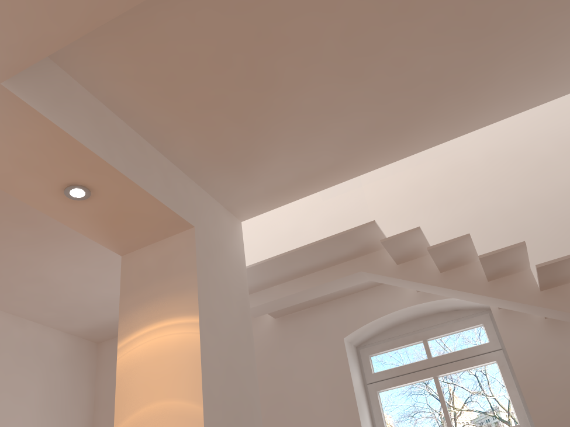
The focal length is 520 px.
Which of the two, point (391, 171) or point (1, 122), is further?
point (391, 171)

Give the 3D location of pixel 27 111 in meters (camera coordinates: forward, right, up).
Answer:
(2.50, -1.24, 0.49)

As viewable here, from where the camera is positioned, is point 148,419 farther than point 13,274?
No

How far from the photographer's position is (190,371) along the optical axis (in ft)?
9.97

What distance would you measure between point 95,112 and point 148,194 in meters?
0.57

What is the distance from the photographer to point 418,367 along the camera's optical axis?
15.3ft

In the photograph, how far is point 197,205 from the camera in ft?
12.1

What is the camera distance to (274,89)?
3.14 m

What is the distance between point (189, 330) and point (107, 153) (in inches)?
45.6

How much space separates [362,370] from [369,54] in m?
3.07

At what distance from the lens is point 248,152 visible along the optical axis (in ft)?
11.8

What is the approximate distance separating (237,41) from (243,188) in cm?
134

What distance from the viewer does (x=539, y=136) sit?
479cm

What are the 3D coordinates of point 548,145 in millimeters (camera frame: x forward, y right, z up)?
(4714, 2402, 625)

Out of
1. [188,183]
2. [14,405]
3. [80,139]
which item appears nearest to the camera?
[80,139]

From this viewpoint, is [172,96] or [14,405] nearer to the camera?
[172,96]

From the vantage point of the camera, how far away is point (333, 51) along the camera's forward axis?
2953mm

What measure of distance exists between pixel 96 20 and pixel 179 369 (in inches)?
77.3

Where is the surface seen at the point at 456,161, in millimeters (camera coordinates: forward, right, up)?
(5057, 1676, 509)

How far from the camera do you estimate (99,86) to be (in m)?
2.94

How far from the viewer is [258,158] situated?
12.0 feet

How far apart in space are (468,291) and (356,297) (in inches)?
51.6

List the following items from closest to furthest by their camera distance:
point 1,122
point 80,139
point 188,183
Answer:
point 1,122, point 80,139, point 188,183
